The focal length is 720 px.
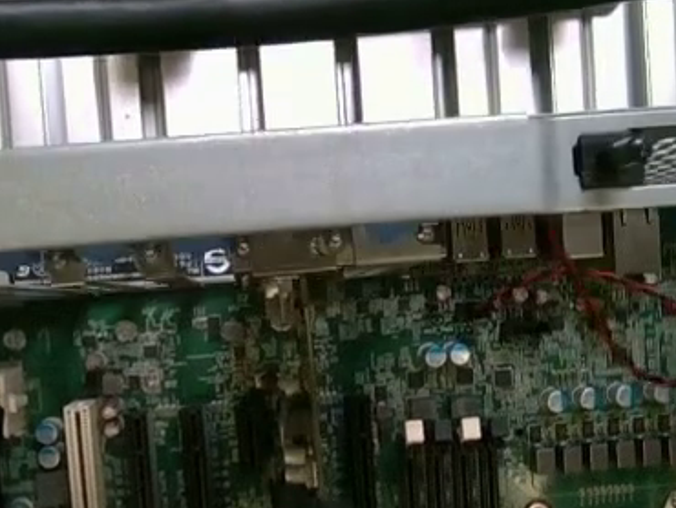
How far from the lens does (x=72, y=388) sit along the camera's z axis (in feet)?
0.844

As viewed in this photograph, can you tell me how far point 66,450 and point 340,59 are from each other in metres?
0.187

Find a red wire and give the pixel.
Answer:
(629,317)

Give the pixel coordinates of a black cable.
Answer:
(227, 13)

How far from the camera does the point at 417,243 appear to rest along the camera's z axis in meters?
0.165

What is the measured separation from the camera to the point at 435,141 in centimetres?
12.4

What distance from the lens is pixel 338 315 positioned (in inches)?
10.73

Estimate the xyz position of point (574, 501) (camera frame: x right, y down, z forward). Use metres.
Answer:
(0.091, 0.095, 0.278)

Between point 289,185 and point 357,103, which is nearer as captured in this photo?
point 289,185

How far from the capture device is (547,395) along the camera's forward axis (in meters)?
0.275

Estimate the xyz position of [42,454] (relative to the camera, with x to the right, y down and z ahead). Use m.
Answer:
(-0.107, 0.073, 0.247)

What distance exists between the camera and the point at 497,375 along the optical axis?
27.7cm

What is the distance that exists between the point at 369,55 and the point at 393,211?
7.63 inches

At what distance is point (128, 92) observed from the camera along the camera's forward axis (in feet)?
0.941

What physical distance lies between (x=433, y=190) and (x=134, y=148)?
0.163ft

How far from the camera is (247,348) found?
0.876 ft

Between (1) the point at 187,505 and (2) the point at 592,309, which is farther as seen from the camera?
(2) the point at 592,309

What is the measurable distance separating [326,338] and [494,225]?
0.073 metres

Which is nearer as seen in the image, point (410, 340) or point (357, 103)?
point (410, 340)
